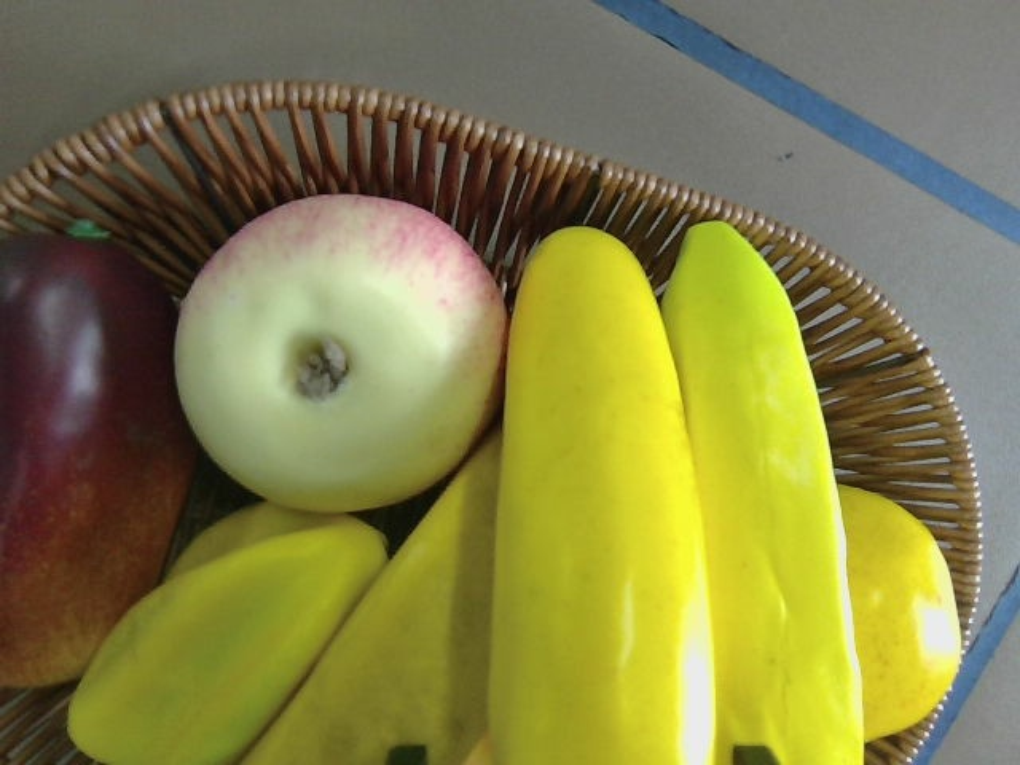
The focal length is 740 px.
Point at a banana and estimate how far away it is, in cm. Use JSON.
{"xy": [600, 678], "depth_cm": 12.3}
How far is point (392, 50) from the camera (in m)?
0.221
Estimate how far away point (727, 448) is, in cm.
15.2
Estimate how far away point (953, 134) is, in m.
0.243
